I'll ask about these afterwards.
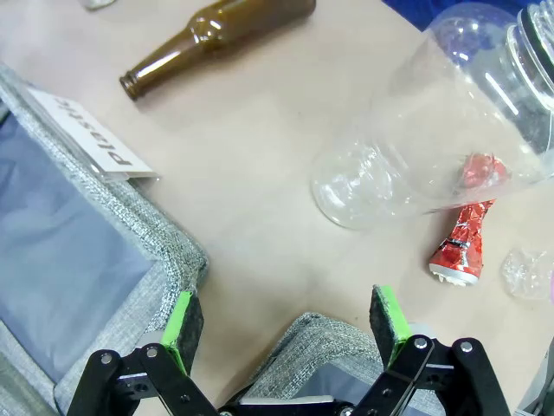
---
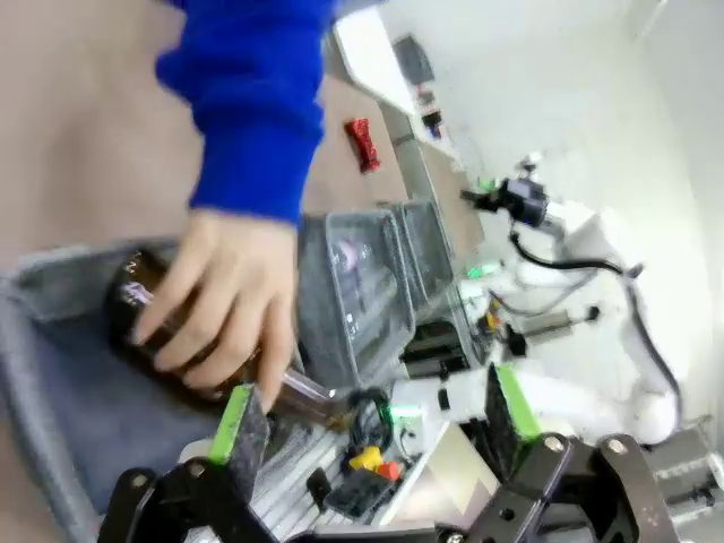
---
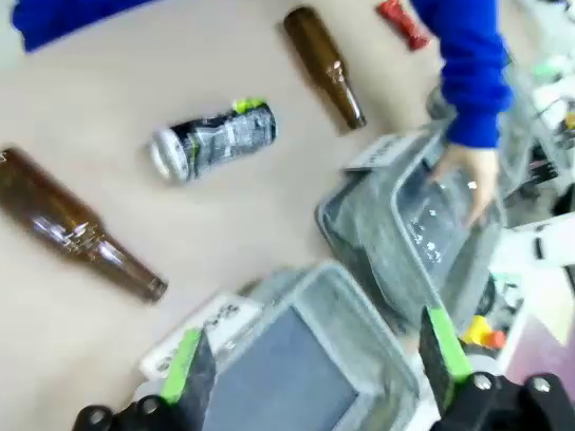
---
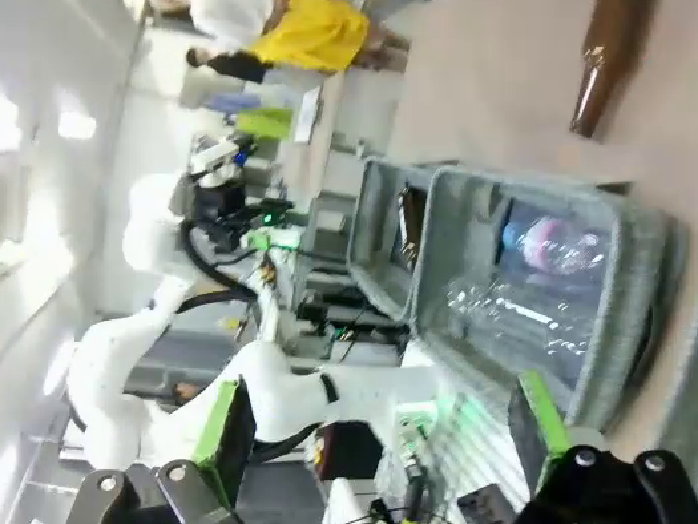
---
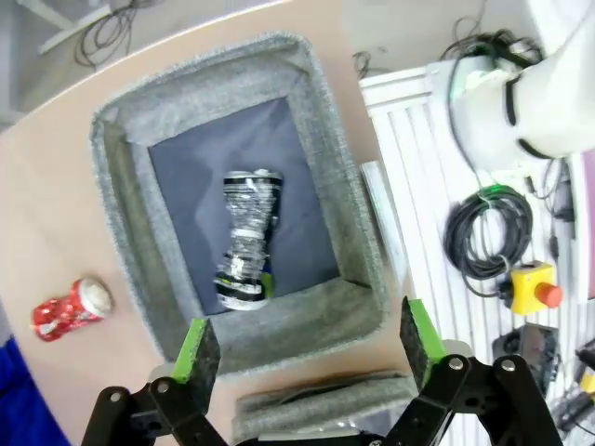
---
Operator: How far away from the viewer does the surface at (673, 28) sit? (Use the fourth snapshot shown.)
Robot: Looks like 13.7 in.
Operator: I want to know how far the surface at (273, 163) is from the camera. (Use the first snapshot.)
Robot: Looks like 10.5 in.
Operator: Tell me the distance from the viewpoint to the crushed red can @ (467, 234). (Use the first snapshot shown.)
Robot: Somewhere near 9.5 in.
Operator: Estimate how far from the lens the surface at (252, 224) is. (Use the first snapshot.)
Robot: 10.2 in or so.
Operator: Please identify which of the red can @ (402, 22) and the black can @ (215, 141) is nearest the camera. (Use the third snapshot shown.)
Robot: The black can is closer to the camera.
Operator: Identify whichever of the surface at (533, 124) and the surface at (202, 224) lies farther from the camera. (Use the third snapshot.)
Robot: Looks like the surface at (533, 124).
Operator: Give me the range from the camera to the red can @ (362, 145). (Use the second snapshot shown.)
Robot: The depth is 34.4 in.
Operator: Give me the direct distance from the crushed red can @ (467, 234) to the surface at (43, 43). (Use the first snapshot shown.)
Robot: Straight line: 19.1 in.
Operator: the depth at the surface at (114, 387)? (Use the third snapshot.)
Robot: Estimated at 11.9 in.
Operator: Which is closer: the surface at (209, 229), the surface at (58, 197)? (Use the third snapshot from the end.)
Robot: Closer: the surface at (58, 197)
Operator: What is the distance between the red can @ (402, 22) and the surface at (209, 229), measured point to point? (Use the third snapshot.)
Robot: The distance is about 21.8 in.
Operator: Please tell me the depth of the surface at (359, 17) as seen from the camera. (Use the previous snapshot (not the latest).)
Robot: Close to 89.7 in.
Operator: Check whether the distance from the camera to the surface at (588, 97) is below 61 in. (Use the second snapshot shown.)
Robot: no
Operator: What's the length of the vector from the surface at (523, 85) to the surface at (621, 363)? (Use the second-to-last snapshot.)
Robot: Estimated: 15.8 in.
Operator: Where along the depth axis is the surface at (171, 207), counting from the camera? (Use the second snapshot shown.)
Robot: 16.0 in, roughly.
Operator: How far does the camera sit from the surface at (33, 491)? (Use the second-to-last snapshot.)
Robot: Its depth is about 107.4 in.
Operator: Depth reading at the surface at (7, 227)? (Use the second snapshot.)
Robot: 9.3 in or so.
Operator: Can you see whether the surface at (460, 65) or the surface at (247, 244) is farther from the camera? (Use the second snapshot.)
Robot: That would be the surface at (460, 65).
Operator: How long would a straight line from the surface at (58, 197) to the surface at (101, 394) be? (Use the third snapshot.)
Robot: approx 7.0 in
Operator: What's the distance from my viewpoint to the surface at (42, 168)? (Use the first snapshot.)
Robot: The depth is 9.0 in.
